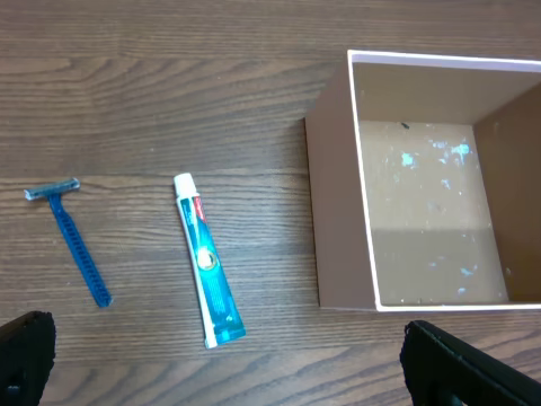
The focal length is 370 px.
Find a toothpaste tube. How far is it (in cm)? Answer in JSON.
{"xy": [223, 327], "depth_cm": 29.6}
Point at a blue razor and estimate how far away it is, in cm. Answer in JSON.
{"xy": [51, 191], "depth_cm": 30.3}
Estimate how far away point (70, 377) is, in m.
0.282
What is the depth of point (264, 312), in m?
0.311
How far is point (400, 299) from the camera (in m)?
0.325
